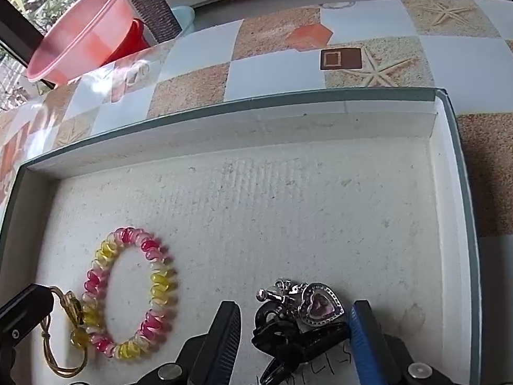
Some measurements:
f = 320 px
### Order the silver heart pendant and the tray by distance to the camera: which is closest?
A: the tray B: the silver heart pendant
A

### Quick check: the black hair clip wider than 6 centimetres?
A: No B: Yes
A

